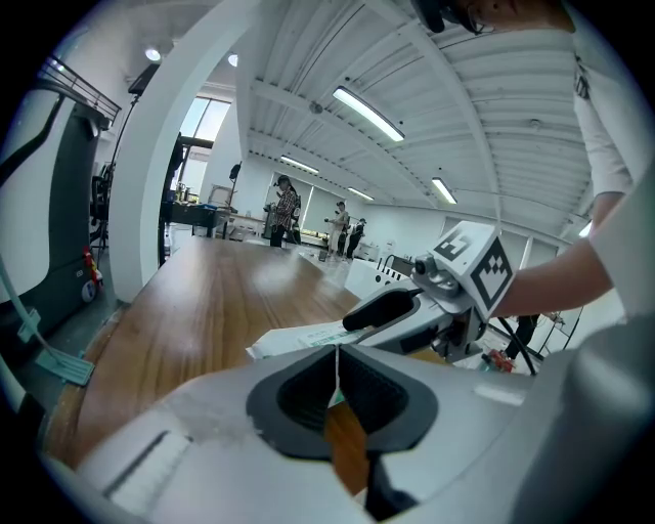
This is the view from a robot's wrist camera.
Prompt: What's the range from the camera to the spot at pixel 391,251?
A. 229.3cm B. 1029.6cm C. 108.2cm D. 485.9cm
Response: D.

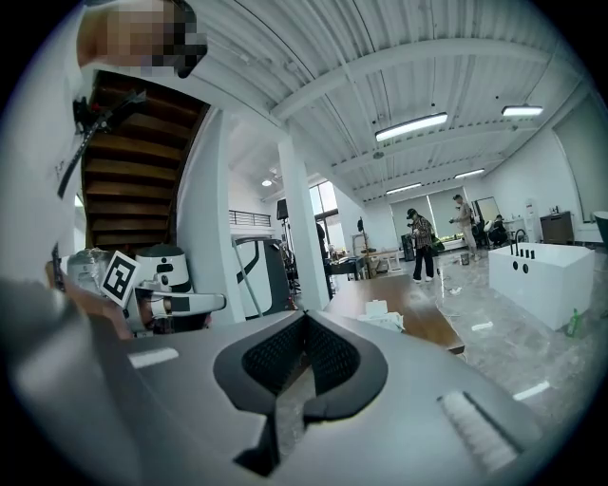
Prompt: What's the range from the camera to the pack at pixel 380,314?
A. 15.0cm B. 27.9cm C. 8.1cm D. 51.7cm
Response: D.

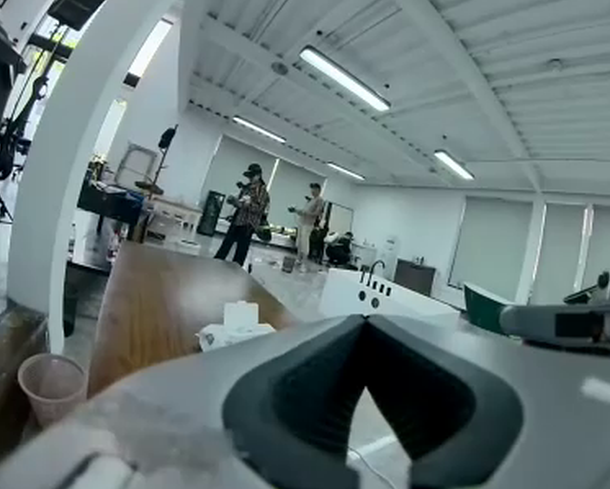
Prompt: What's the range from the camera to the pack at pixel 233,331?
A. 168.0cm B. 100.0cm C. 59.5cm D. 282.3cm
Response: C.

